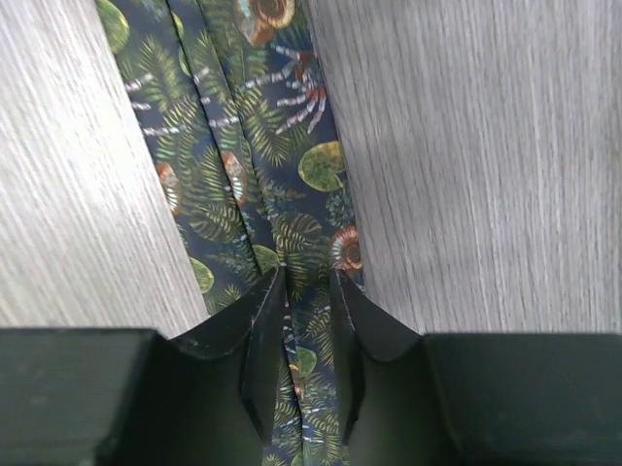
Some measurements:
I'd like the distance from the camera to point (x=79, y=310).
approx. 16.0 centimetres
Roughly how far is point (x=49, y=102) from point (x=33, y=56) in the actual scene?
approx. 1.5 centimetres
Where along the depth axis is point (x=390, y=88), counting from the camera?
approx. 14.3 centimetres
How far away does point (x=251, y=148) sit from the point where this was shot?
approx. 14.1 centimetres
